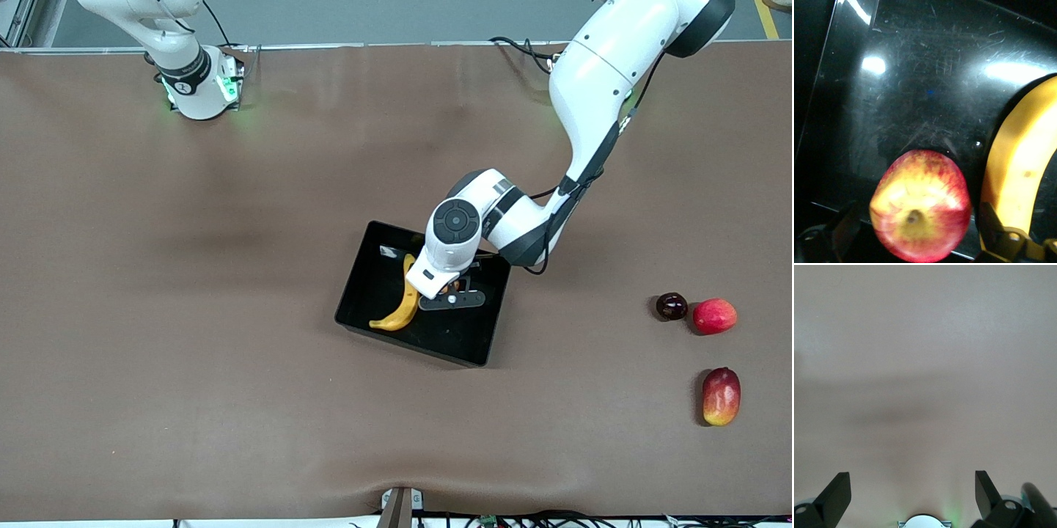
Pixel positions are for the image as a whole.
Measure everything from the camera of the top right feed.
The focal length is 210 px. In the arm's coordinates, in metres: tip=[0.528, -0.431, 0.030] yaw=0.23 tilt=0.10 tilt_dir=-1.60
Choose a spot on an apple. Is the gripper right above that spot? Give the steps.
Apple: pixel (919, 206)
Where the gripper would land: (919, 214)
Error right in the picture ≈ 0.003 m
Error up in the picture ≈ 0.023 m
Picture right, in the arm's axes = (cos(yaw), sin(yaw)) = (cos(0.23), sin(0.23)) = (0.974, 0.228)
Picture up, in the arm's axes = (-sin(yaw), cos(yaw)) = (-0.228, 0.974)
Move = error right × picture right + error up × picture up = 0.003 × (0.974, 0.228) + 0.023 × (-0.228, 0.974) = (-0.002, 0.023) m
Goal = tip + move = (0.528, -0.431) + (-0.002, 0.023) = (0.526, -0.408) m
Length of the move = √((-0.002)² + 0.023²) = 0.023 m
Lined up (within 0.02 m)? 0.023 ≥ 0.02, so no
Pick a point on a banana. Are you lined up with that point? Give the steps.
Banana: pixel (1029, 159)
Where the gripper would land: (919, 214)
Error right in the picture ≈ 0.078 m
Error up in the picture ≈ 0.045 m
Picture right, in the arm's axes = (cos(yaw), sin(yaw)) = (cos(0.23), sin(0.23)) = (0.974, 0.228)
Picture up, in the arm's axes = (-sin(yaw), cos(yaw)) = (-0.228, 0.974)
Move = error right × picture right + error up × picture up = 0.078 × (0.974, 0.228) + 0.045 × (-0.228, 0.974) = (0.066, 0.062) m
Goal = tip + move = (0.528, -0.431) + (0.066, 0.062) = (0.594, -0.369) m
Length of the move = √(0.066² + 0.062²) = 0.091 m
Lined up (within 0.02 m)? 0.091 ≥ 0.02, so no
